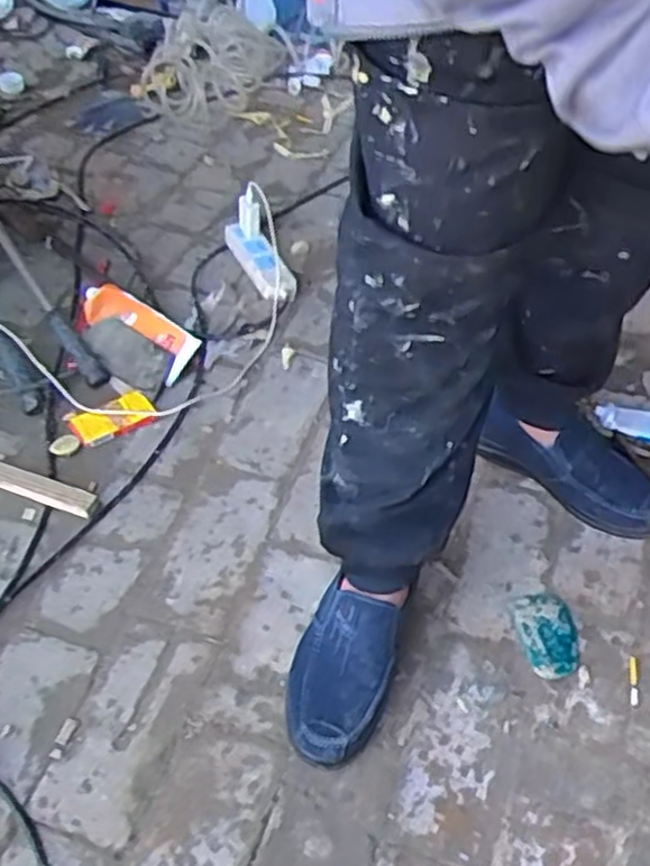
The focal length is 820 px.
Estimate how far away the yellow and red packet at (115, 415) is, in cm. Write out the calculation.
Edge pixels: (69, 432), (151, 402)
Actual span ≈ 11.5 cm
Apparent span = sqrt((151 - 69)^2 + (432 - 402)^2) = 87 px
Depth = focal length * actual span / apparent span = 820 * 11.5 / 87 = 108.4 cm
